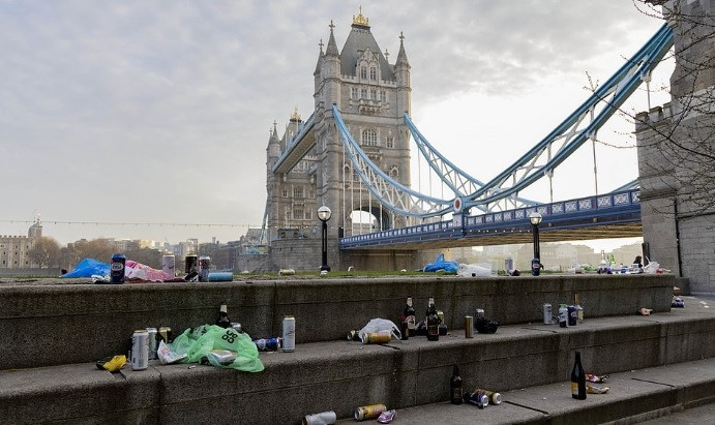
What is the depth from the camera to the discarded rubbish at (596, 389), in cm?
505.9
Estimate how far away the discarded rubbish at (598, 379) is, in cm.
548.4
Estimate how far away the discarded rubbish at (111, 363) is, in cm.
359.0
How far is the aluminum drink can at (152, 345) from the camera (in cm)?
395.5
